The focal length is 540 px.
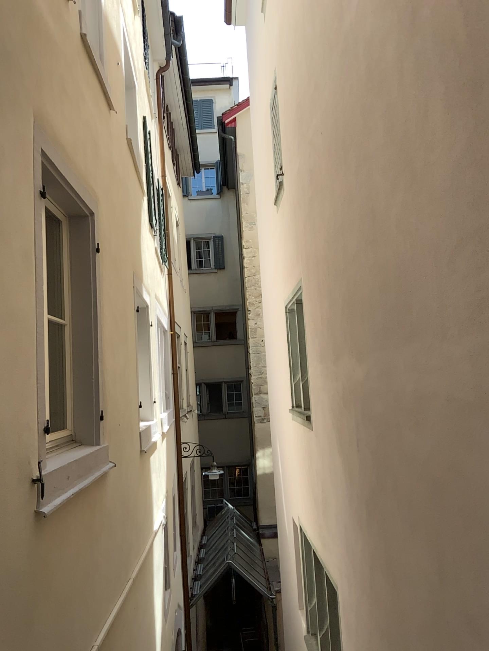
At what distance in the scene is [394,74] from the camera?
2.31 meters

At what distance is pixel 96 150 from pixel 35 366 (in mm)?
1983

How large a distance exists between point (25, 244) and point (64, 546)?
1.44 metres

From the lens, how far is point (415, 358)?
7.59 feet

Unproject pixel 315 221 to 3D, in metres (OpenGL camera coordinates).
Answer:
(0.56, 0.82, -4.34)

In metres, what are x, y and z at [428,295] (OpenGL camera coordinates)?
(0.71, 0.11, -2.12)

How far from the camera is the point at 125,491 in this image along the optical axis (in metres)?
4.09

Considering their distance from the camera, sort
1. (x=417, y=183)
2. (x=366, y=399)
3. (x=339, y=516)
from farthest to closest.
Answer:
(x=339, y=516) > (x=366, y=399) > (x=417, y=183)

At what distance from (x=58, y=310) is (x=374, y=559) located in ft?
8.09

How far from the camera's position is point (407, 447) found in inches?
96.8

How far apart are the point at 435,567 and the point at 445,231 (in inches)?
52.1

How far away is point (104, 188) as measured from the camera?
3904 millimetres

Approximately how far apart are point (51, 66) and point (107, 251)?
1.44m

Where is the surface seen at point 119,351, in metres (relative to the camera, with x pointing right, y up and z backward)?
(-1.02, -0.22, -4.38)

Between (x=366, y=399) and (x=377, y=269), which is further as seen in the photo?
(x=366, y=399)

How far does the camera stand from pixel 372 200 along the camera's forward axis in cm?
276

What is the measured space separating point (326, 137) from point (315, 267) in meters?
1.10

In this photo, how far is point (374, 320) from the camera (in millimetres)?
2896

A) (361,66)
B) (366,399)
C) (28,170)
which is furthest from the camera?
(366,399)

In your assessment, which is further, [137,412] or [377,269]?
[137,412]

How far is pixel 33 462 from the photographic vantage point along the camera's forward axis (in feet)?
7.37

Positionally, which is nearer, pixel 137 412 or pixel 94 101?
pixel 94 101

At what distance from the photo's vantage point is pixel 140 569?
4516 millimetres
